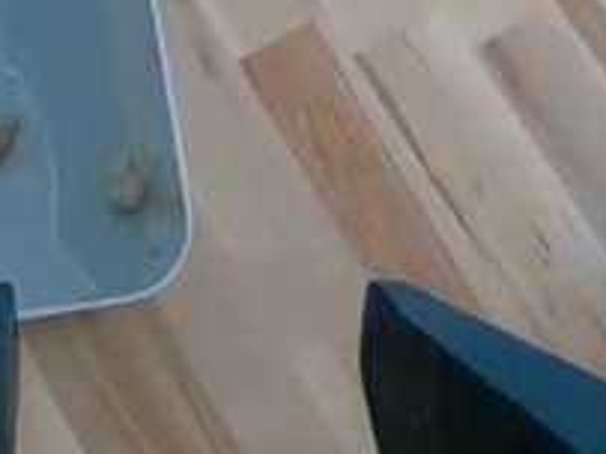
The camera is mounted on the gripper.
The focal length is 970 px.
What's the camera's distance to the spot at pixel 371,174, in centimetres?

41.0 centimetres

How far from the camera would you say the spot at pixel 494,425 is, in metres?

0.082 metres

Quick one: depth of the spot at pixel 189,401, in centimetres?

38.2 centimetres

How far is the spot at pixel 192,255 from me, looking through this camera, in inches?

15.4 inches

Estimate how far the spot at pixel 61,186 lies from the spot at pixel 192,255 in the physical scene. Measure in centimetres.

6.0 centimetres

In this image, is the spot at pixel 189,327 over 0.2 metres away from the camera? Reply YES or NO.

YES

